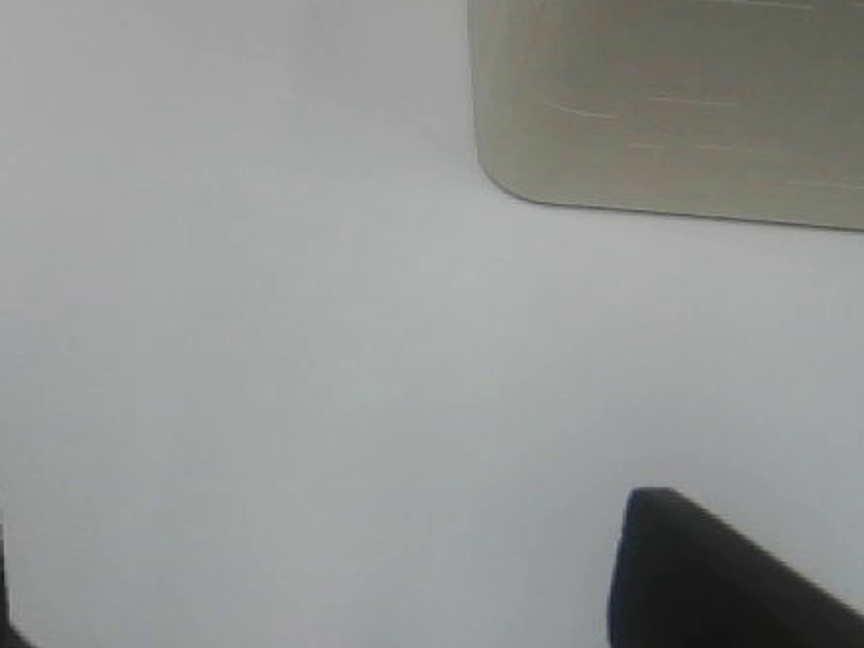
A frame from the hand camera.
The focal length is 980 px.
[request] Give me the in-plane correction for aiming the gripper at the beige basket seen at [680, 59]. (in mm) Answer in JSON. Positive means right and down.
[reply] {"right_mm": 149, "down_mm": -24}
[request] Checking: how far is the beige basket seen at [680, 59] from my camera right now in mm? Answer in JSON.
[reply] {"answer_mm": 380}
